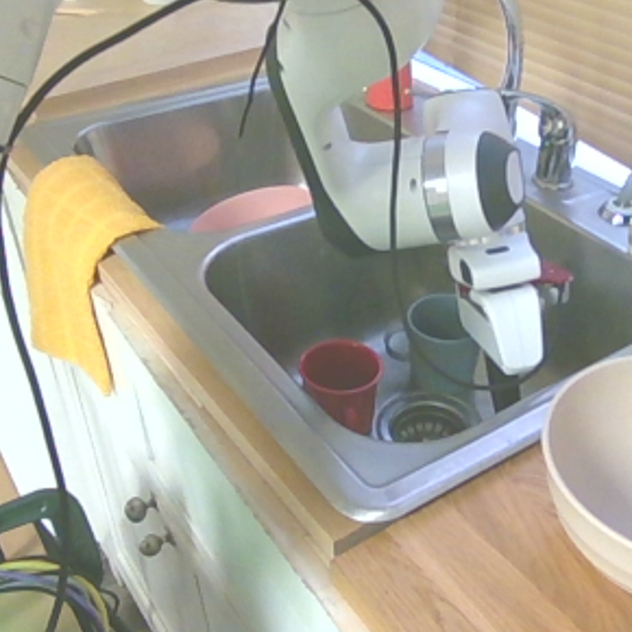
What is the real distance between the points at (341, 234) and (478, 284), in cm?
13.0
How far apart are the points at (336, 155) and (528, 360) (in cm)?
25.1
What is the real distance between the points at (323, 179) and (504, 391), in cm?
29.9
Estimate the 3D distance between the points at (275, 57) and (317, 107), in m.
0.046
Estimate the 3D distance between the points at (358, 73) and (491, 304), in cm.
27.2
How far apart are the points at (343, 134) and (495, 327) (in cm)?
21.7
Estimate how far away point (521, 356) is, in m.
0.771
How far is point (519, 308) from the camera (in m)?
0.766
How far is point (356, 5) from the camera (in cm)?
51.1
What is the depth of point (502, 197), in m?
0.708
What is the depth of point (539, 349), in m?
0.772
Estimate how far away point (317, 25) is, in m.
0.530
